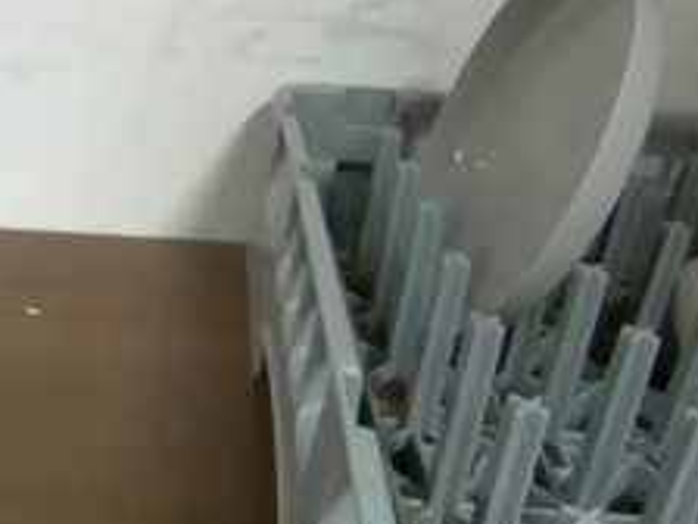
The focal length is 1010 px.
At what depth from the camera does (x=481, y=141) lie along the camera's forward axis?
1.623 ft

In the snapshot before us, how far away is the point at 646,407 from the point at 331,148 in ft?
0.714

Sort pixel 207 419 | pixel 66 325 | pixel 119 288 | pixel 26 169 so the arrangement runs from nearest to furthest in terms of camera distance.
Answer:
pixel 207 419, pixel 66 325, pixel 119 288, pixel 26 169

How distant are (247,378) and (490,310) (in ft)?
0.417

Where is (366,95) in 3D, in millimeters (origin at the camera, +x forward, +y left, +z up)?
(588, -6, 92)

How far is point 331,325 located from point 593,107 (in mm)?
162

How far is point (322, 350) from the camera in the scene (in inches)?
12.84

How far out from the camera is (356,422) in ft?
0.886

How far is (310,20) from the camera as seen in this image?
579mm

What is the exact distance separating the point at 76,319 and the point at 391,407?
17.1 centimetres

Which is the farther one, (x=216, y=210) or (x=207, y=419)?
(x=216, y=210)

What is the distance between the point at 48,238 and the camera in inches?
23.54

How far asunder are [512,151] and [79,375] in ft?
0.721

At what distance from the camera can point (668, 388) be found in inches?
17.95

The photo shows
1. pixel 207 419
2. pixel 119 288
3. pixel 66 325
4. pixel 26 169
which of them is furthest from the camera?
pixel 26 169

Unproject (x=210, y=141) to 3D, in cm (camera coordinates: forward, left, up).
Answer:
(59.9, 8.3, 7.0)

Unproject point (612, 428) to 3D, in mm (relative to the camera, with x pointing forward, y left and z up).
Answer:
(387, -93, -62)

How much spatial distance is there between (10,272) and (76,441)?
6.60 inches

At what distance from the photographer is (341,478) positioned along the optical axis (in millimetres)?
261

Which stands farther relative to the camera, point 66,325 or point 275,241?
point 66,325

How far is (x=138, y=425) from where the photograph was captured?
432 millimetres

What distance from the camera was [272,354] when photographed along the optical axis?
422mm
